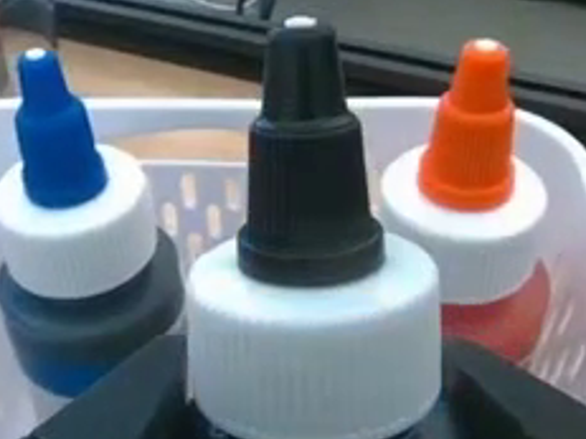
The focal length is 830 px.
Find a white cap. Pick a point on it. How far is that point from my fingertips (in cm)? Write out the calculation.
Where the fingertips would meet: pixel (329, 369), depth ≈ 10.9 cm
White cap: pixel (310, 356), depth ≈ 7.9 cm
Forward = object depth − fingertip depth = 7.9 − 10.9 = -3.0 cm
Right of the fingertips ≈ -0.5 cm
Down from the fingertips ≈ -0.6 cm
Total distance = √(forward² + right² + down²) = √((-3.0)² + (-0.5)² + (-0.6)²) = 3.1 cm
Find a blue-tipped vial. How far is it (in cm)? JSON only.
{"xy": [62, 224], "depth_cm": 13.5}
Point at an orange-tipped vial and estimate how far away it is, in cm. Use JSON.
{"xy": [475, 183], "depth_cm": 12.8}
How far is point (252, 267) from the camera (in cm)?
8.5
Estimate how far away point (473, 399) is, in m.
0.089
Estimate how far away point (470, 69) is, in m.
0.122
